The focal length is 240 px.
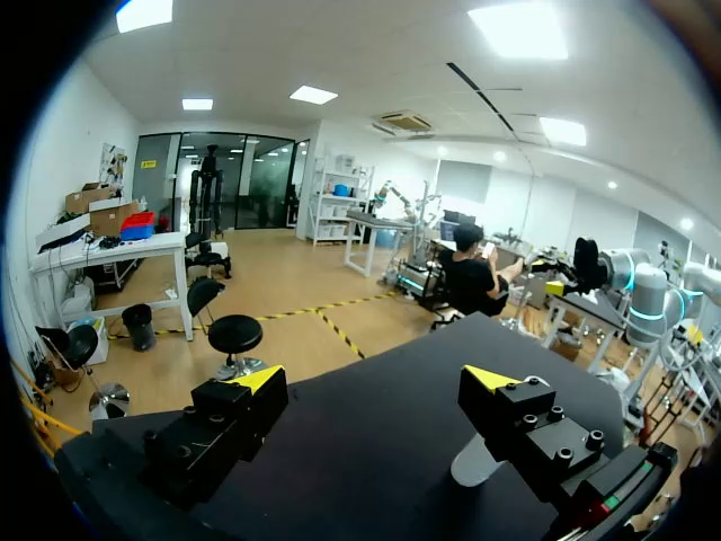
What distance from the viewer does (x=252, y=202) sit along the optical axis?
4.739 metres

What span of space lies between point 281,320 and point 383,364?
1.638m

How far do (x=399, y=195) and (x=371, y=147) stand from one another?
2.454m

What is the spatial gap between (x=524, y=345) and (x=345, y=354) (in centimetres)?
129.0

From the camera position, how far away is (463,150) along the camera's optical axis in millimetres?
3548

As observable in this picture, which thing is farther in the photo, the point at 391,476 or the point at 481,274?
the point at 481,274

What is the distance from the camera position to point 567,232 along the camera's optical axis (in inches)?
111.83

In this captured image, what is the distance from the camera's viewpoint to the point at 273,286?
2.507m

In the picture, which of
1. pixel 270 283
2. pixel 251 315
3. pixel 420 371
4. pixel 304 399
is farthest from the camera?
pixel 270 283

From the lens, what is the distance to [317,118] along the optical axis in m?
3.675

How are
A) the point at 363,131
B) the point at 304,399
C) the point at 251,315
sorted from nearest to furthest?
the point at 304,399
the point at 251,315
the point at 363,131

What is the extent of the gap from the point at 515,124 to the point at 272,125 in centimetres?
473.3

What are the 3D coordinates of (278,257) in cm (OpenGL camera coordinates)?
(-137.5, 32.7, -347.9)

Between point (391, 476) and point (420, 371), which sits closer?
point (391, 476)

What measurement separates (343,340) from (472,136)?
11.170 ft

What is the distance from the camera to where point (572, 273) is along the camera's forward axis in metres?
0.375

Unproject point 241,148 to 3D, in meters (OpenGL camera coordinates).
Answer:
(-2.737, 2.821, -4.062)

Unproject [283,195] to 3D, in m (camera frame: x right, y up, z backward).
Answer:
(-1.993, 1.951, -5.108)

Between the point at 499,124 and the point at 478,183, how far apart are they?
1.977 m

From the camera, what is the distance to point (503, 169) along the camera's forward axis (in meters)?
3.648

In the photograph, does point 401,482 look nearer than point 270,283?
Yes

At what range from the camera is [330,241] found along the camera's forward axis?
4827mm

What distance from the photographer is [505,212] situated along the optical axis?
3.756 meters
